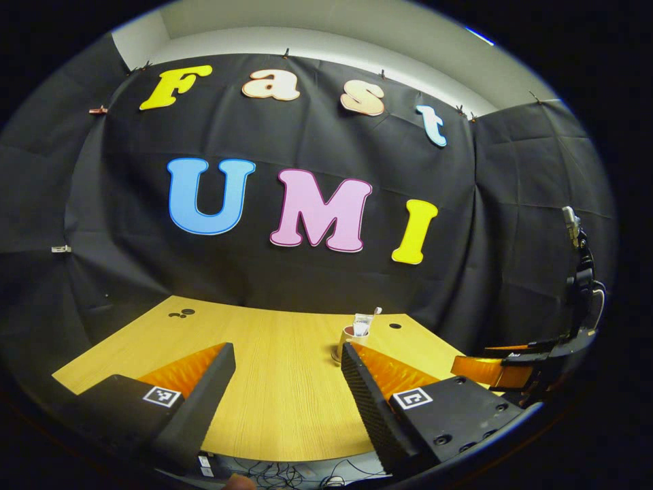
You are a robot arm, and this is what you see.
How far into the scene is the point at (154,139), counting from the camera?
57.0 cm
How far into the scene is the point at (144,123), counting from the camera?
53.7 cm
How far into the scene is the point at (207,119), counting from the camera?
62.0 cm
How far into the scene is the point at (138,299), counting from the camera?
62.6 cm
